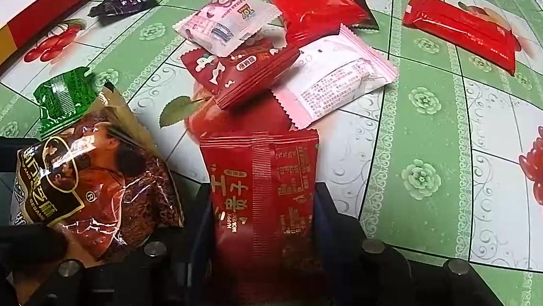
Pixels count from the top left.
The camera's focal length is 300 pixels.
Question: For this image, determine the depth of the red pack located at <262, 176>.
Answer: Roughly 10 cm.

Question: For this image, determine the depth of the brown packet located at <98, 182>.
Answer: Roughly 9 cm.

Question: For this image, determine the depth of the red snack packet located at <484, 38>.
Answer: Roughly 19 cm.

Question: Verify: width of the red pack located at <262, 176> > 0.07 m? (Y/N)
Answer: N

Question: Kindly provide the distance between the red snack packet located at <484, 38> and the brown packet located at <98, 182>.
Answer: 28 cm

